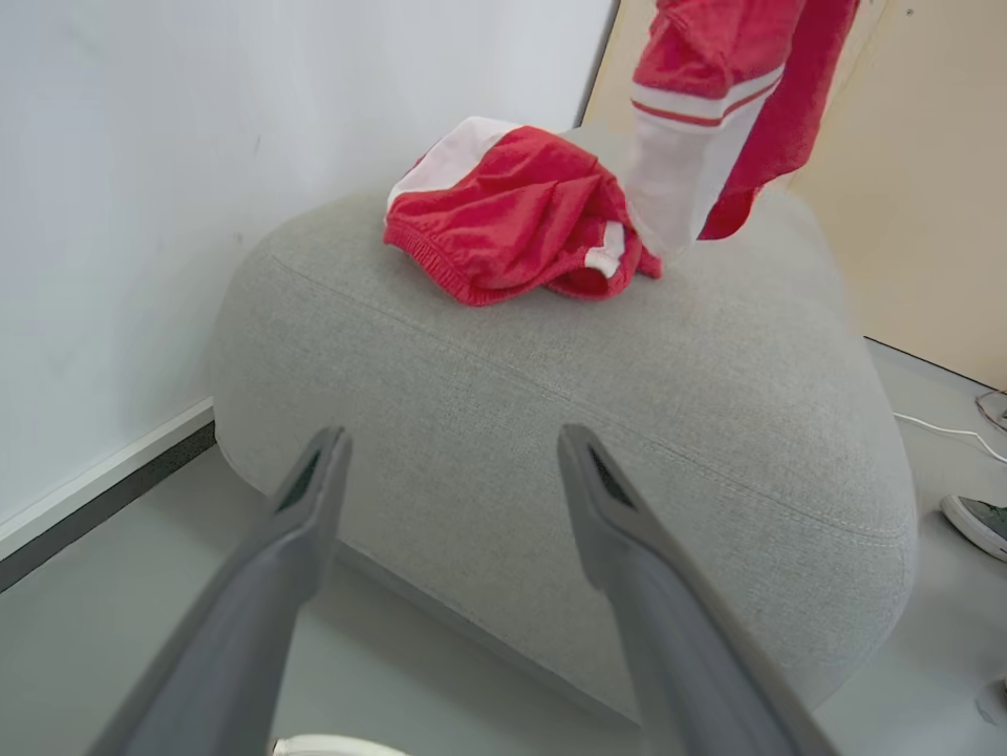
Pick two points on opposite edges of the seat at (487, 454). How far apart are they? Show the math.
Physical span ≈ 54.7 cm
Endpoints: (225, 455), (905, 454)
Span in pixels = √((905 - 225)² + (455 - 454)²) = 680 px
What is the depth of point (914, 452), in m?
0.99
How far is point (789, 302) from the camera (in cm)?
43.8
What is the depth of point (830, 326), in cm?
43.5
